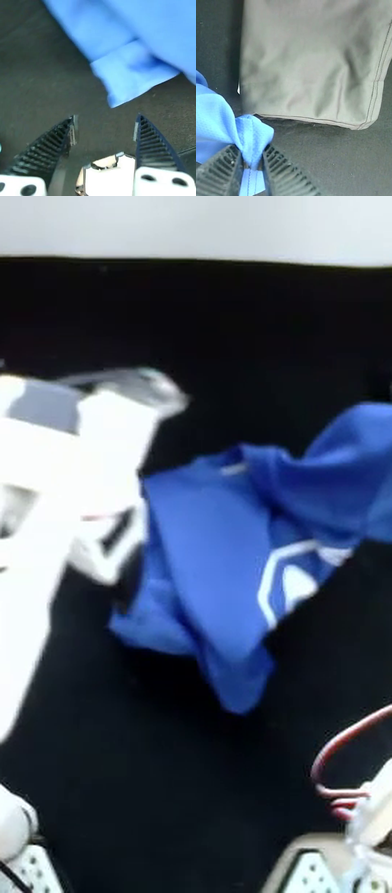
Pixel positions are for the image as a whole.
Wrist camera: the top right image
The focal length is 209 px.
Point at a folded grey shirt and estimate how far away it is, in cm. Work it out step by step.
Position in the image: (314, 60)
Edge pixels: (240, 58), (388, 65)
Apparent size = √((388 − 240)² + (65 − 58)²) = 148 px
Physical size ≈ 18.8 cm
Depth = focal length × physical size / apparent size = 209 × 18.8 / 148 = 26.5 cm
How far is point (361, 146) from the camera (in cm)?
29.9
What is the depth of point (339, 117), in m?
0.263
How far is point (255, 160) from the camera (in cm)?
12.0
